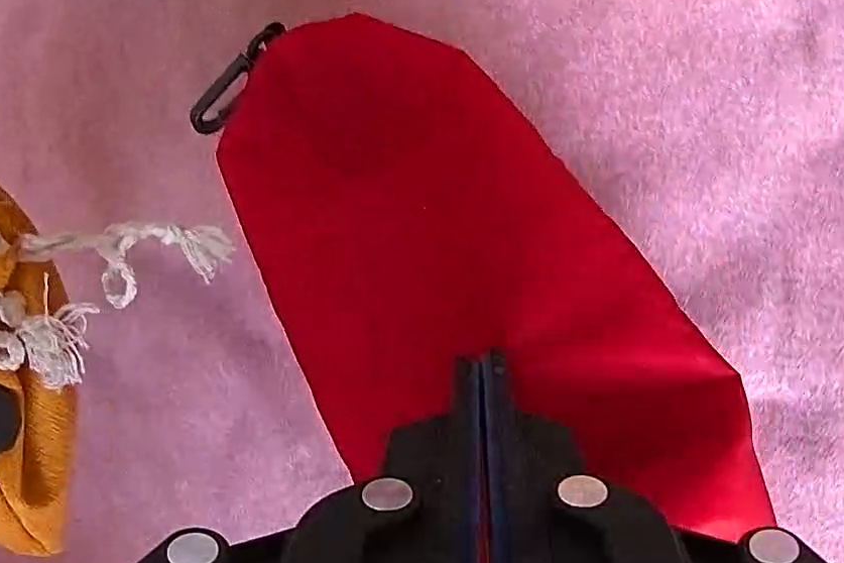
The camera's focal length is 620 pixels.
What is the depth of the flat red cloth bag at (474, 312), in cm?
14.9
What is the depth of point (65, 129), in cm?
28.1
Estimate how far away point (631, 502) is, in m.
0.076
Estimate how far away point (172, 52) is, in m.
0.261
